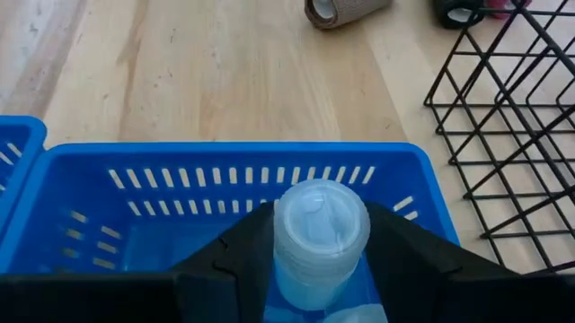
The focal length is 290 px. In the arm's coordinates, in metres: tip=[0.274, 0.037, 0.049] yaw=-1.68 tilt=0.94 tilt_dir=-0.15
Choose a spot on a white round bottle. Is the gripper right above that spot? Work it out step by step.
White round bottle: at (321, 230)
Where the gripper would land: (316, 212)
Error right in the image ≈ 0.000 m
Error up in the image ≈ -0.010 m
Image right, in the arm's axes = (cos(yaw), sin(yaw)) = (cos(-1.68), sin(-1.68)) = (-0.109, -0.994)
Image up, in the arm's axes = (-sin(yaw), cos(yaw)) = (0.994, -0.109)
Move = error right × image right + error up × image up = 0.000 × (-0.109, -0.994) + (-0.010) × (0.994, -0.109) = (-0.010, 0.001) m
Target = tip + move = (0.274, 0.037) + (-0.010, 0.001) = (0.264, 0.038) m
Distance to move = √((-0.010)² + 0.001²) = 0.010 m
Lined up (within 0.02 m)? 0.010 < 0.02, so yes
